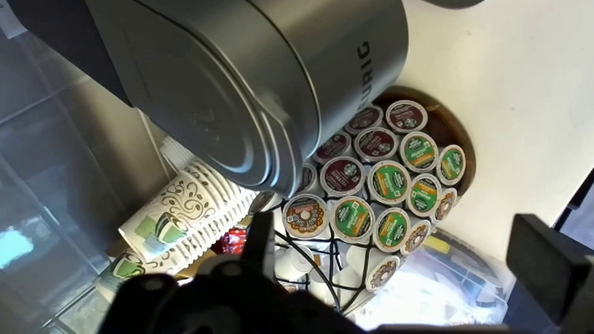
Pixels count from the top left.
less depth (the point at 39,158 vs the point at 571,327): the point at 571,327
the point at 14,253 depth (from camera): 27.9 inches
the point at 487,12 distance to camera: 17.6 inches
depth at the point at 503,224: 23.9 inches
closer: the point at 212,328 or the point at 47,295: the point at 212,328
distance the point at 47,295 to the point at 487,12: 33.0 inches
